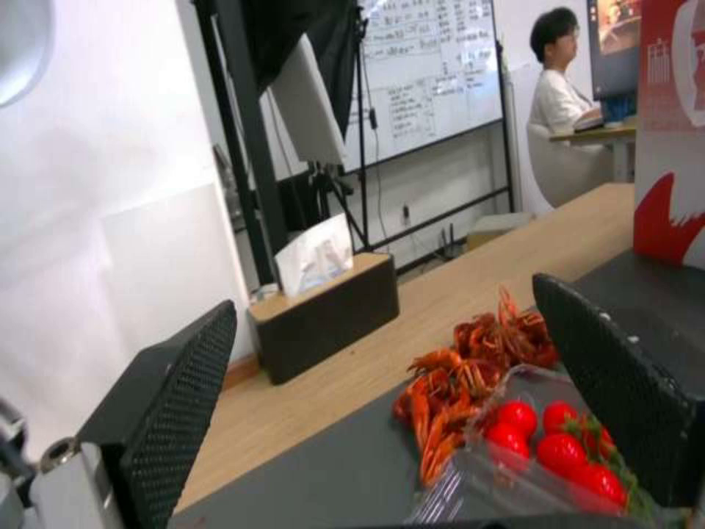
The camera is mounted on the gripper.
**Question:** Could you work out the distance between the shells @ (470, 368) and the point at (232, 426), in centimeters?
**Answer:** 30.2 cm.

**Question:** Find the depth of the point at (232, 426). Use centimeters.
**Answer:** 46.0 cm.

**Question:** What's the depth of the shells @ (470, 368) in this frame, in centimeters?
**Answer:** 37.0 cm.

**Question:** What's the camera's distance to the point at (676, 142), in centimeters?
**Answer:** 44.6 cm.

**Question:** Could you estimate how far the point at (139, 48) is from the camera, in centimeters?
**Answer:** 48.1 cm.

